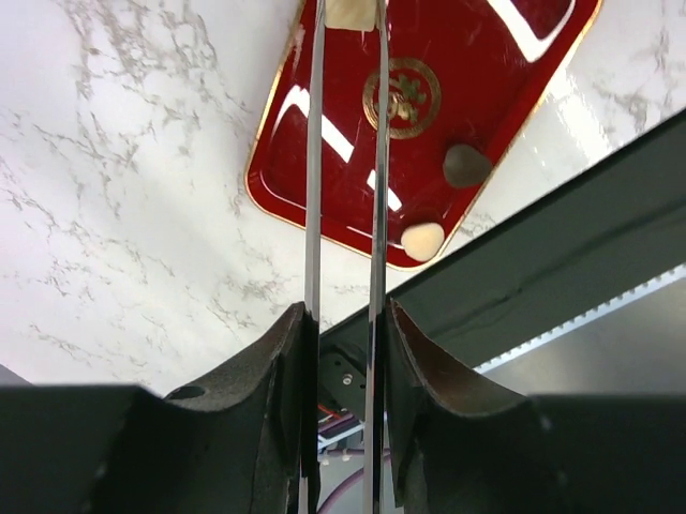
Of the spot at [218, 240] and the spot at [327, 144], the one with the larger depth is the spot at [218, 240].
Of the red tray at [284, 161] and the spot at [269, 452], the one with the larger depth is the red tray at [284, 161].
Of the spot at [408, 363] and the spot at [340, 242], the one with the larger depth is the spot at [340, 242].
